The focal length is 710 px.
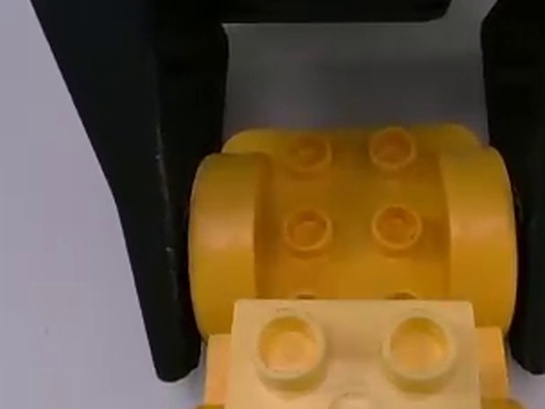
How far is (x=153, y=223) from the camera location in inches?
4.64

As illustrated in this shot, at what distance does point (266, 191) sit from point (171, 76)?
0.080 feet

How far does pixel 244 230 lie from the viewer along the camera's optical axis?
11.5 centimetres

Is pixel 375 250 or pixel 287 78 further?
pixel 287 78

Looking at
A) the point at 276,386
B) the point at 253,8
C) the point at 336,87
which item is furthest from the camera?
the point at 336,87

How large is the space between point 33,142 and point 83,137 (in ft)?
0.039

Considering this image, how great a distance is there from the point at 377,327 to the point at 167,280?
0.141 ft

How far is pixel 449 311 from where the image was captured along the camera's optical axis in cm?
9.2

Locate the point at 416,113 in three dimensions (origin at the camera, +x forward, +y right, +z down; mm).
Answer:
(160, 33, -21)

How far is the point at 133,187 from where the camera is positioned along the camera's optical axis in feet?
0.380

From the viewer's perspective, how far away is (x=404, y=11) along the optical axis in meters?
0.143

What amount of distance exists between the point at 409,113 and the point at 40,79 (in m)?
0.090

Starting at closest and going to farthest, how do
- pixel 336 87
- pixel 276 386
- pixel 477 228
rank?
pixel 276 386 < pixel 477 228 < pixel 336 87

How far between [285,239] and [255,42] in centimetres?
7.4

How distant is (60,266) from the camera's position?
0.509 feet

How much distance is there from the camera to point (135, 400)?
0.141m

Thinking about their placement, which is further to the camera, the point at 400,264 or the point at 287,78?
the point at 287,78

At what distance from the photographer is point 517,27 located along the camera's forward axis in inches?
4.92

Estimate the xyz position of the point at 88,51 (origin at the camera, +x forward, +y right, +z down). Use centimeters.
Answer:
(10.8, -2.7, -2.3)

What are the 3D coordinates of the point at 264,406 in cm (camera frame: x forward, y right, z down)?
(8.9, -0.1, 2.5)

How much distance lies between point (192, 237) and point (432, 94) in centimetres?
7.4

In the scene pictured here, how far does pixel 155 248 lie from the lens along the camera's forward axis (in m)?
0.119

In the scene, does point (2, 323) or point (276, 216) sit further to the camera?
point (2, 323)
